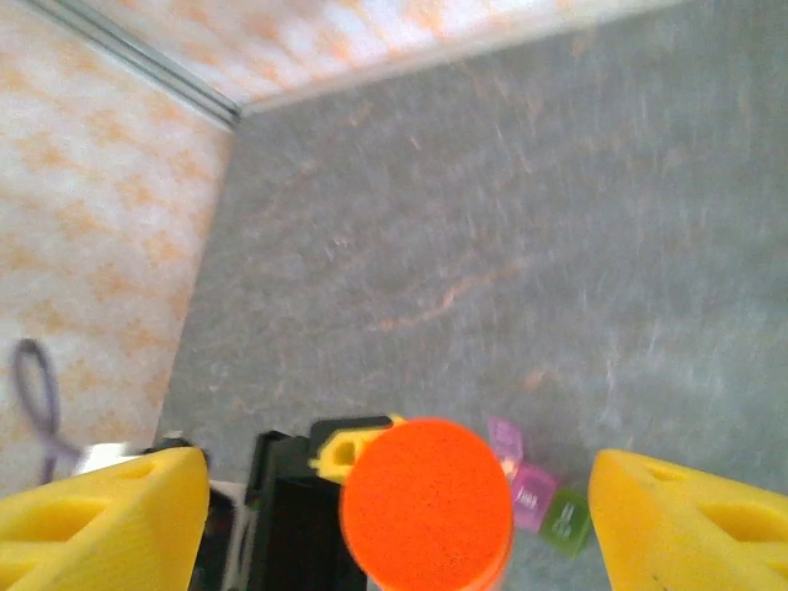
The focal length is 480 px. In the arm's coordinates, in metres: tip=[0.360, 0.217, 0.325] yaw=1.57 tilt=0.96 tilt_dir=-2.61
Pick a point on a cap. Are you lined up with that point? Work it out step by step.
Cap: at (425, 505)
Spot straight below the gripper: (662, 459)
Offset right in the image ≈ -0.024 m
Offset up in the image ≈ -0.010 m
Image right, in the arm's axes = (cos(yaw), sin(yaw)) = (cos(1.57), sin(1.57)) = (0.001, 1.000)
Image up, in the arm's axes = (-sin(yaw), cos(yaw)) = (-1.000, 0.001)
Move = offset right · image right + offset up · image up = -0.024 · (0.001, 1.000) + (-0.010) · (-1.000, 0.001) = (0.010, -0.024) m
Goal = tip + move = (0.360, 0.217) + (0.010, -0.024) = (0.370, 0.193) m
Length of the move = √(0.010² + (-0.024)²) = 0.026 m
Lined up (within 0.02 m)? 0.026 ≥ 0.02, so no
